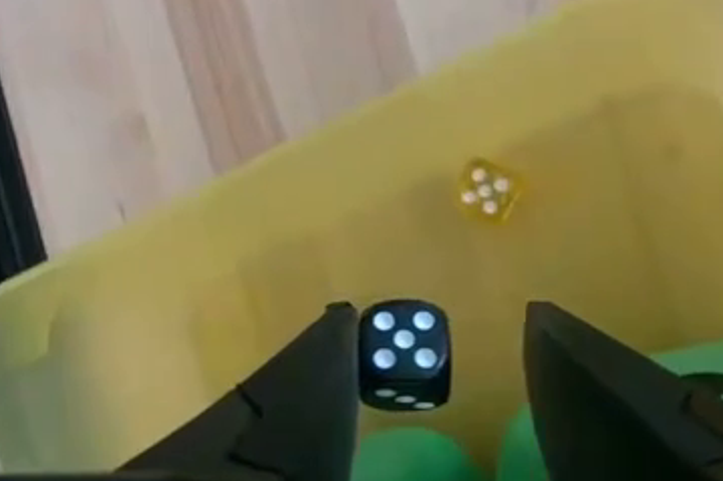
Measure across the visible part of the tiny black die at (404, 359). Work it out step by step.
Real size ≈ 1.7 cm
Edges: (404, 300), (404, 409)
Size in the image = 409 − 300 = 109 px
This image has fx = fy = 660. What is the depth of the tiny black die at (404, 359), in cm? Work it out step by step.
Distance = focal length × real size ÷ size in the image = 660 × 1.7 ÷ 109 = 10.3 cm
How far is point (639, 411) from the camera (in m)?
0.069
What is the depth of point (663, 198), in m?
0.163
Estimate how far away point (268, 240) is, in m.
0.197
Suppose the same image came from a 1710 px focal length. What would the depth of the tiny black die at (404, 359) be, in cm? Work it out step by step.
Distance = focal length × real size ÷ size in the image = 1710 × 1.7 ÷ 109 = 26.7 cm
